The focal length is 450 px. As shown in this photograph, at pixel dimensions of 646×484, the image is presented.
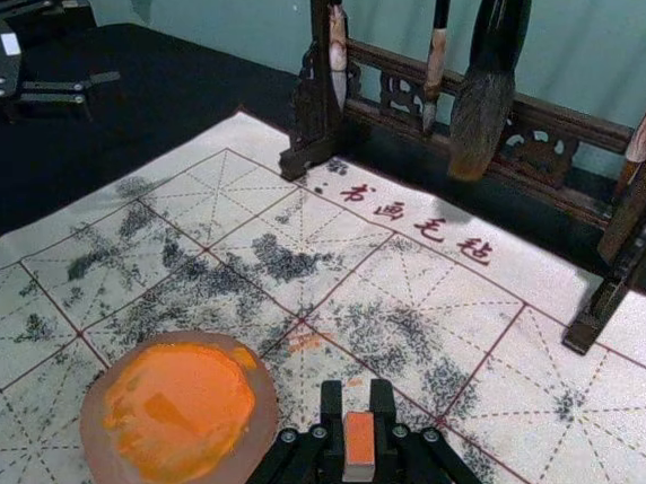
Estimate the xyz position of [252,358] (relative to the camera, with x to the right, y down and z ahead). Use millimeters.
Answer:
(-38, 63, 242)

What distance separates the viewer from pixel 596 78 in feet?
1.07

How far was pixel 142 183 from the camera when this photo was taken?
0.40m

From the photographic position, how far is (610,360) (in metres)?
0.24

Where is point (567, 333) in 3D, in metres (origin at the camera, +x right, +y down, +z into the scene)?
(0.138, 0.052, 0.244)

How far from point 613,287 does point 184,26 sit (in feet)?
2.09

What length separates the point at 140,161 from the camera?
0.42 m

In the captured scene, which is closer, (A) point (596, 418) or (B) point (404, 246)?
(A) point (596, 418)

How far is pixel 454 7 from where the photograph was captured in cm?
37.5

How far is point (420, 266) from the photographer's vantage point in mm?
297

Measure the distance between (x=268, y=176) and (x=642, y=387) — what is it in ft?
0.99

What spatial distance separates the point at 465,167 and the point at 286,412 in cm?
17.4

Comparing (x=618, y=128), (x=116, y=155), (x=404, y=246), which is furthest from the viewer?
(x=116, y=155)

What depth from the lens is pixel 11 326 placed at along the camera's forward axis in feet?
0.95

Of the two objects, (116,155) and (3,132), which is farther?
(3,132)

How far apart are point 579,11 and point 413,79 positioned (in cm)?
13.9

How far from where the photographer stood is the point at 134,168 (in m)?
0.41

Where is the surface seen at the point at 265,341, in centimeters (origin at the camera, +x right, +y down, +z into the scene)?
(-3.4, 6.0, 26.8)

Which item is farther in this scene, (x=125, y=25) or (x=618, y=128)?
(x=125, y=25)

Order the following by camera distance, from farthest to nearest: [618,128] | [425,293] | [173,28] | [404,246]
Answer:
[173,28]
[404,246]
[425,293]
[618,128]

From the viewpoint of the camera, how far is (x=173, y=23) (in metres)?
0.66

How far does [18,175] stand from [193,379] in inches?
12.34
